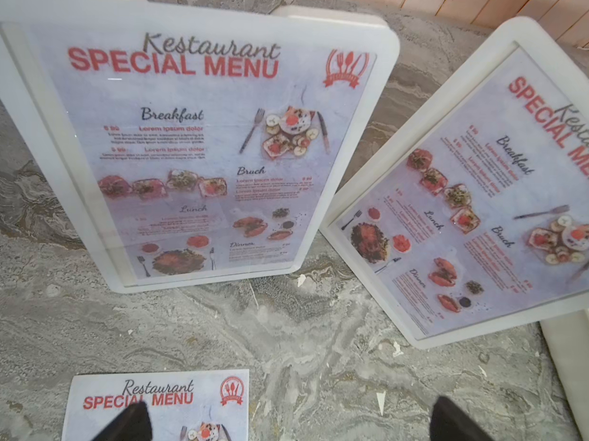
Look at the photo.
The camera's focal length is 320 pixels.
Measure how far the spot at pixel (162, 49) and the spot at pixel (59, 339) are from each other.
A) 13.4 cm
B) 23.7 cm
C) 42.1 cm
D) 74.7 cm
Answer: B
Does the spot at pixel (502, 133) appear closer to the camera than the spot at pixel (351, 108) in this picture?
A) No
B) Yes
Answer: A
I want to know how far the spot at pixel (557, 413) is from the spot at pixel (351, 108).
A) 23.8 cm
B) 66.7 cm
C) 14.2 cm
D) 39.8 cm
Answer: D
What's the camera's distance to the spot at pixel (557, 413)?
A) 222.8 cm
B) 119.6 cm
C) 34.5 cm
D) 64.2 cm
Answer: C
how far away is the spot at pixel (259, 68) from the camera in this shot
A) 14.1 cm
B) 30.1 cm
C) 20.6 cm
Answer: A
